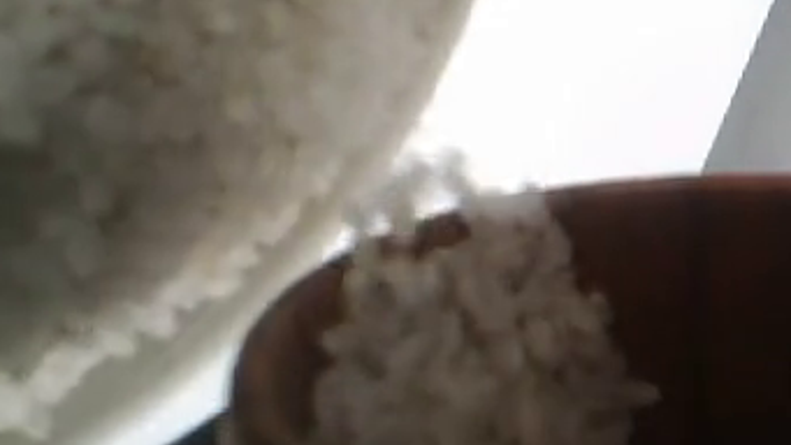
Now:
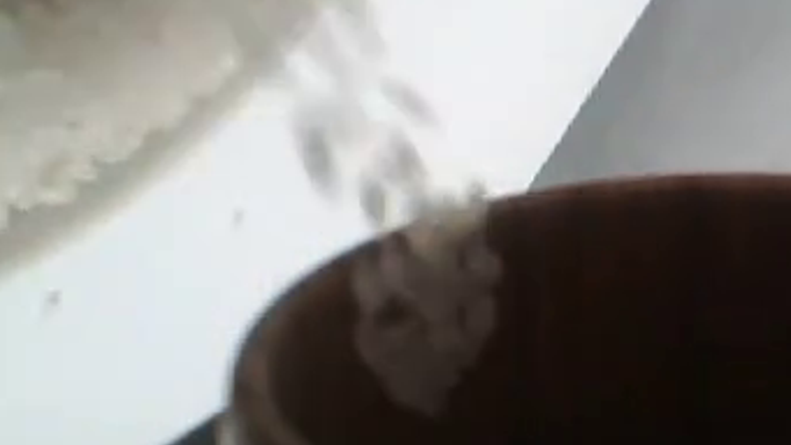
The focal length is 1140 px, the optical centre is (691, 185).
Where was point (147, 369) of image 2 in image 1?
hidden
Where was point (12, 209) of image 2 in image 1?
[179, 310]
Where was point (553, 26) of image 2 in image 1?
[698, 12]
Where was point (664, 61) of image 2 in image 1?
out of view
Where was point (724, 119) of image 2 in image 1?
out of view
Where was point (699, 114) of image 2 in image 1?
out of view
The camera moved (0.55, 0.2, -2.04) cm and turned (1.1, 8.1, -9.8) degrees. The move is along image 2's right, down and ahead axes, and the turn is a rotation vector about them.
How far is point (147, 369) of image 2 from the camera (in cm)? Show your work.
Match in image 1: hidden, so can't triangulate
Depth ≈ 27.4 cm
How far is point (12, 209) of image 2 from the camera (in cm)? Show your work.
Match in image 1: (179, 310)
Lens distortion: too large to triangulate
Depth ≈ 13.9 cm
